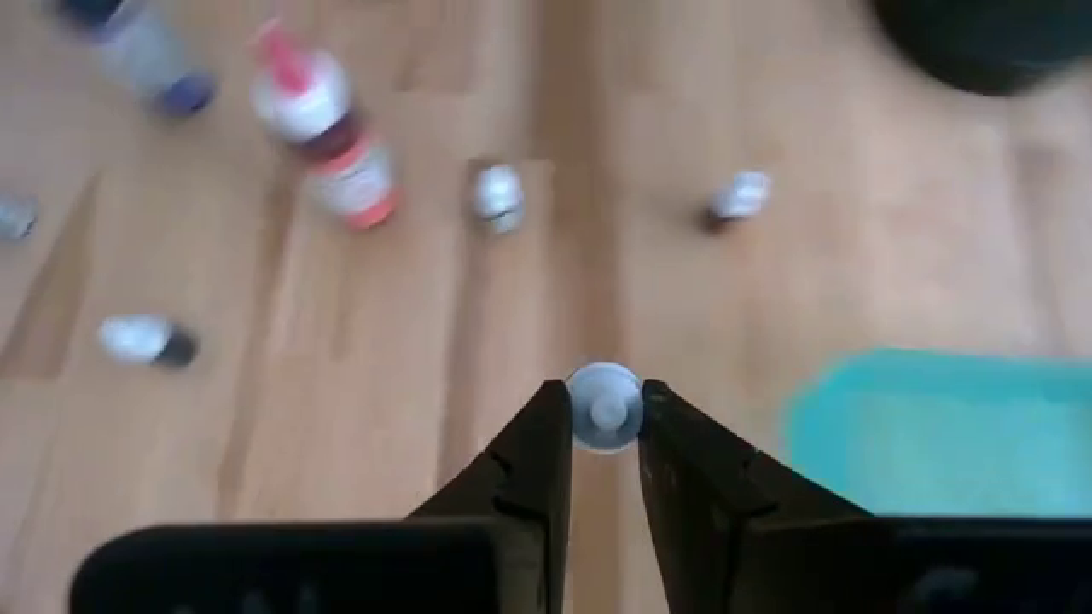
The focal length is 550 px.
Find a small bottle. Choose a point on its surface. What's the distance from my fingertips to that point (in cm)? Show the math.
Where the fingertips would meet: pixel (606, 403), depth ≈ 10.9 cm
Small bottle: pixel (142, 340), depth ≈ 23.6 cm
Ahead = object depth − fingertip depth = 23.6 − 10.9 = 12.7 cm
Right of the fingertips ≈ -18.8 cm
Down from the fingertips ≈ -0.5 cm
Distance = √(ahead² + right² + down²) = √(12.7² + (-18.8)² + (-0.5)²) = 22.7 cm
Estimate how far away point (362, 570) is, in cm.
3.5
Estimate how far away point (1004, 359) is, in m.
0.285
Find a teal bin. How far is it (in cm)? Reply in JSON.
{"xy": [930, 434], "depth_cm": 27.3}
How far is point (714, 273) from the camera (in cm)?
29.2
